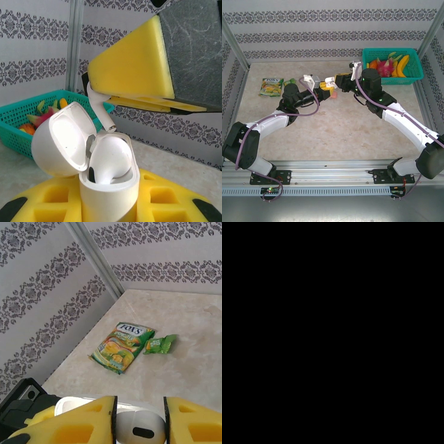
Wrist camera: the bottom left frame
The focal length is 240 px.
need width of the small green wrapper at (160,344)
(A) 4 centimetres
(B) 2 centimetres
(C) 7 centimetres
(A) 4 centimetres
